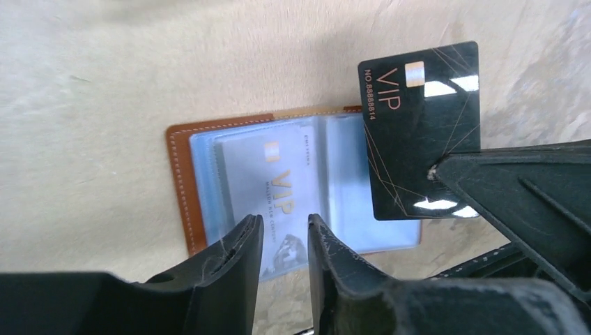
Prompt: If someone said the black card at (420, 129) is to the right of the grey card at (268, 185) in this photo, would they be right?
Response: yes

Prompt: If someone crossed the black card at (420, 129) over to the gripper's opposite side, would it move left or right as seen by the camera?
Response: left

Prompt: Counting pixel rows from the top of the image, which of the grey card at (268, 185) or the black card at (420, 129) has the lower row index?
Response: the black card

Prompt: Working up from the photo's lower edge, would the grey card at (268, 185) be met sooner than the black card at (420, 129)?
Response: yes

